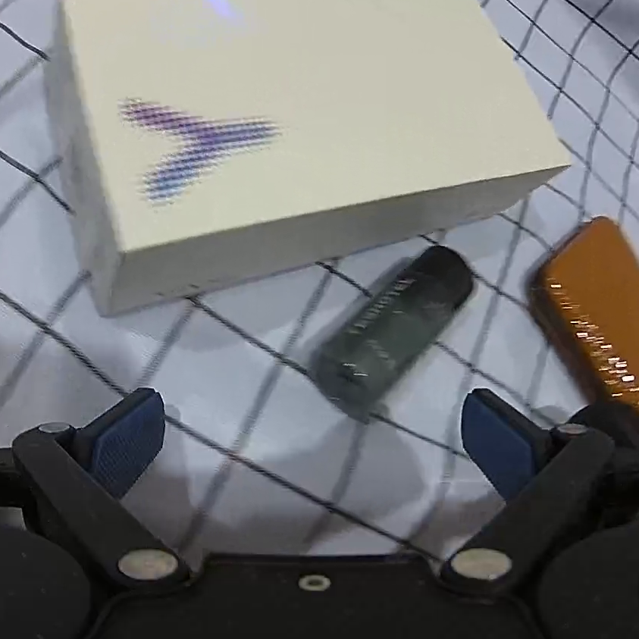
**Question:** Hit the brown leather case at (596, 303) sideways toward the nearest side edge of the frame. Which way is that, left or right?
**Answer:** right

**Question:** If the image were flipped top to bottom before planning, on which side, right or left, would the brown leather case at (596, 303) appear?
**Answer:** right

